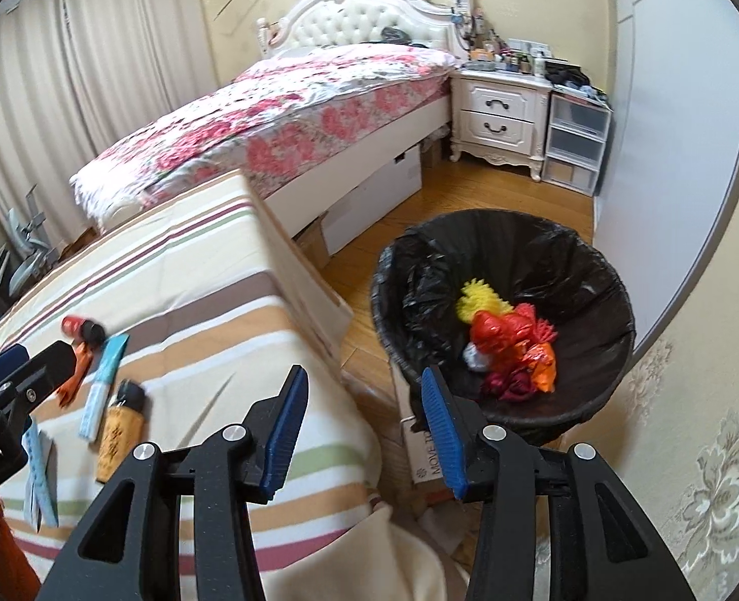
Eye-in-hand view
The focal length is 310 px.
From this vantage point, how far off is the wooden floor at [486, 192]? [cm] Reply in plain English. From where the picture was taken, the wooden floor at [486, 192] is about 141.6 cm away.
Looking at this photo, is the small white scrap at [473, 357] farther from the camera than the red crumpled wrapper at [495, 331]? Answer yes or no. yes
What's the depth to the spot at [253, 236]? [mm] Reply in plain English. The distance from the camera to the spot at [253, 236] is 256 mm.
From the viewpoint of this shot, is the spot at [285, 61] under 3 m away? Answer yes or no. yes
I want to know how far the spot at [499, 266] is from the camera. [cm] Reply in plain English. The depth of the spot at [499, 266] is 38.3 cm.
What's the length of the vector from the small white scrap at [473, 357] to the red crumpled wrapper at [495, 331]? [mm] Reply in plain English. The direct distance between the small white scrap at [473, 357] and the red crumpled wrapper at [495, 331] works out to 58 mm.
